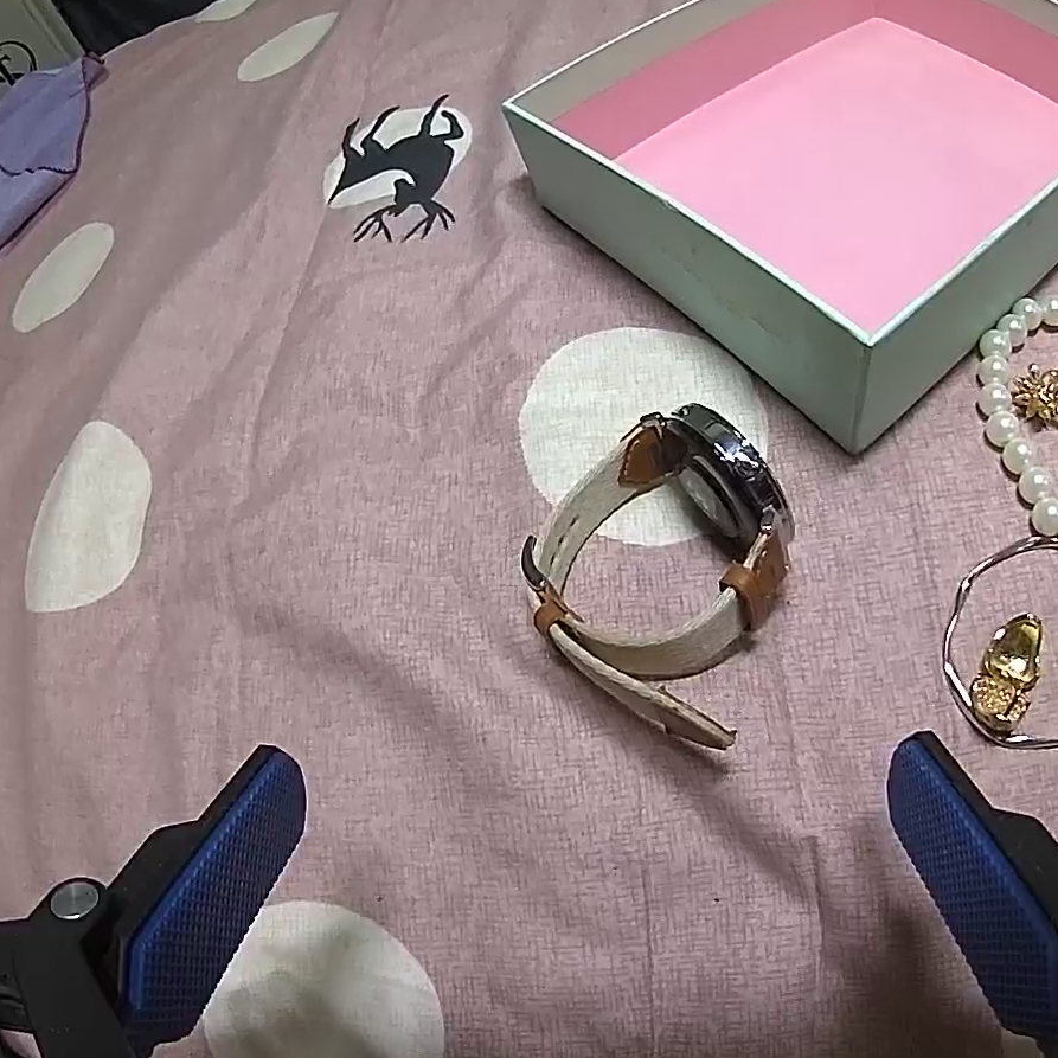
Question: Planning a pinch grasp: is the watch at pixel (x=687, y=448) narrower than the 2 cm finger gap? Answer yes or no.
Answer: no

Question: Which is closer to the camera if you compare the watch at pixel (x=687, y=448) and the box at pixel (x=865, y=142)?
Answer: the watch

